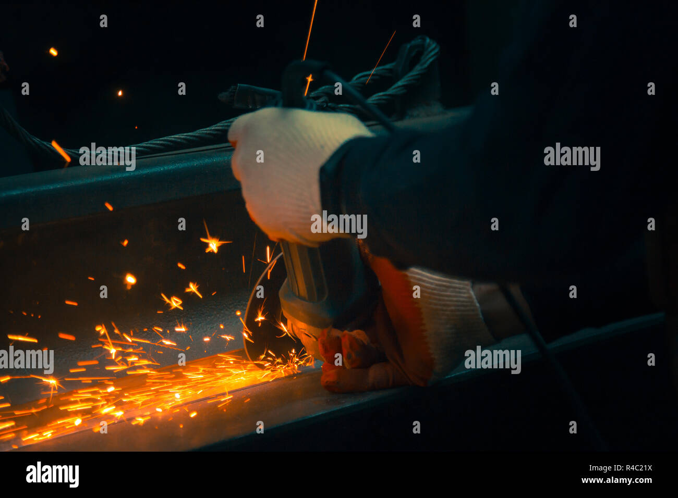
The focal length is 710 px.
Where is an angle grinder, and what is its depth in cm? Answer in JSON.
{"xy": [306, 268], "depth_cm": 64.4}
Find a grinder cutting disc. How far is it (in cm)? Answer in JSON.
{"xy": [271, 314], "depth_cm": 75.7}
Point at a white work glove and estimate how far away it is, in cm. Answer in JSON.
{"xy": [287, 166], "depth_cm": 51.1}
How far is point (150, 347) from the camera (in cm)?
84.0
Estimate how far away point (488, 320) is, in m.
0.65
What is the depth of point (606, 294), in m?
0.59
